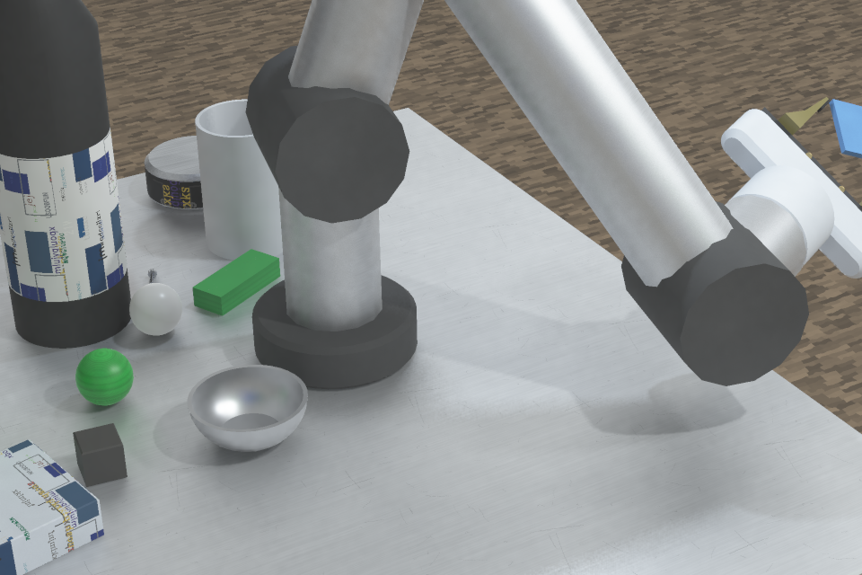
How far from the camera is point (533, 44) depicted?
41.69 inches

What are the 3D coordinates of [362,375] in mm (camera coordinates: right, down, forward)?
(-48, 62, 1179)

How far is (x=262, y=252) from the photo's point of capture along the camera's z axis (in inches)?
52.14

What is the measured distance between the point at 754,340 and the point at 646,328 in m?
0.166

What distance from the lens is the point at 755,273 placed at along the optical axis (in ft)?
3.493

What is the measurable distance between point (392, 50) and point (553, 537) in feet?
1.087

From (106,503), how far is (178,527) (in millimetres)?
56

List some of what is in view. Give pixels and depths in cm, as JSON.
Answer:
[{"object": "ball", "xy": [104, 376], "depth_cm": 114.7}, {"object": "block", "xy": [236, 282], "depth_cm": 128.4}]

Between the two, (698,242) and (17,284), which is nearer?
(698,242)

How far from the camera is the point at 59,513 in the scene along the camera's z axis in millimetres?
1020

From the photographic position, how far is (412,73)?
3367 millimetres

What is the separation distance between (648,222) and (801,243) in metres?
0.129

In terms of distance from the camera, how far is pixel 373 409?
116.3 centimetres

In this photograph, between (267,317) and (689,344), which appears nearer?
(689,344)

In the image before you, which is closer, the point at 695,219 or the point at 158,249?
the point at 695,219

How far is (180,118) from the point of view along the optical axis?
319.5 centimetres

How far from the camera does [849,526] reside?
41.11 inches

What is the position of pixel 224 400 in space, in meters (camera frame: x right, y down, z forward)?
(-0.142, 0.077, 1.152)
